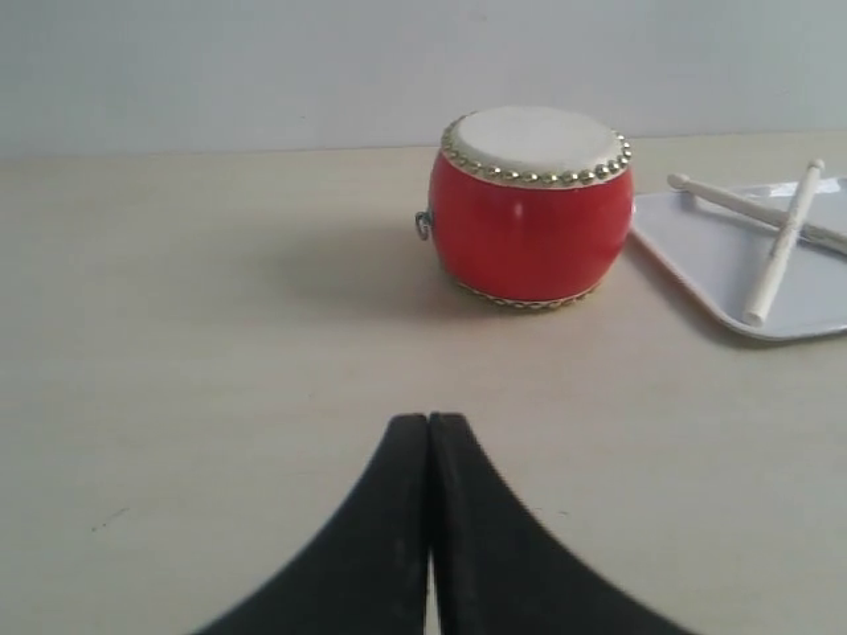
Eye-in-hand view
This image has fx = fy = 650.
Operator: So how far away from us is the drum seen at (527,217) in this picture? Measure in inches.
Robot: It's about 15.4 in away.
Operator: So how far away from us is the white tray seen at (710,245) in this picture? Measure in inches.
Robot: It's about 20.1 in away.
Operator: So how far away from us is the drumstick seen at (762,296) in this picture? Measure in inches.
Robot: It's about 17.1 in away.
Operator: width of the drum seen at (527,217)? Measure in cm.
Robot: Close to 13.3 cm.
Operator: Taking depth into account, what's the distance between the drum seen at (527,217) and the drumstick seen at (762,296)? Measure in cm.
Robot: Roughly 17.5 cm in a straight line.
